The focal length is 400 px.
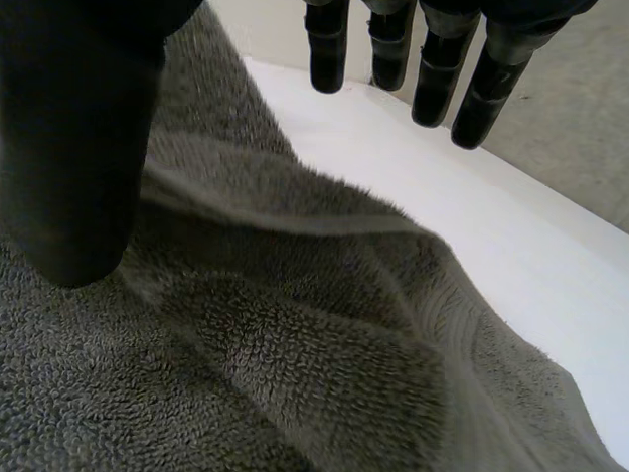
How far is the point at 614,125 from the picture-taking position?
0.523 meters

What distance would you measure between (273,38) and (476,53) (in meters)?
0.363

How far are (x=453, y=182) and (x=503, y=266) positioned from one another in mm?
167

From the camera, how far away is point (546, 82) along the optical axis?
591mm

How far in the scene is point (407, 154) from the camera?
1.730 feet

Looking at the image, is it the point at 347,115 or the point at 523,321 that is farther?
the point at 347,115

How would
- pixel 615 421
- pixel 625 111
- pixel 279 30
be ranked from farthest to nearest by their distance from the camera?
pixel 279 30 → pixel 625 111 → pixel 615 421

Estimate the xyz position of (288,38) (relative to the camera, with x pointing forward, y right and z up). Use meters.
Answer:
(0.738, -0.049, 0.371)

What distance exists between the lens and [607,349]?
0.286 metres

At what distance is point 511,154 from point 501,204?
22.2cm

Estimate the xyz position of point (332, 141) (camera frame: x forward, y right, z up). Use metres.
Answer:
(0.490, 0.022, 0.117)

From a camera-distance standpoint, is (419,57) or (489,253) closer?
(489,253)

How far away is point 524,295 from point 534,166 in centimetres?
37.7

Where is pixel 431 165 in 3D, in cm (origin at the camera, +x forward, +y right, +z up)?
(51.9, 15.3, 9.2)

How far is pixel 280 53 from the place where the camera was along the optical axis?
29.55 inches

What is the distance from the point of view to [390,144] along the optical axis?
547mm

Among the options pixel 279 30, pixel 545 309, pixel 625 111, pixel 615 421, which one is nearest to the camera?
pixel 615 421

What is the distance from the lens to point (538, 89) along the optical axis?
1.973ft

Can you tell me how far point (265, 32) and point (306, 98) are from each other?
7.31 inches

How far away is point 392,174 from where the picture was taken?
0.452 meters

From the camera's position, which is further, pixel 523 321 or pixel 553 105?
pixel 553 105

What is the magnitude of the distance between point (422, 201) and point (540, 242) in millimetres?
130

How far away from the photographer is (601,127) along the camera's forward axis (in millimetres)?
537
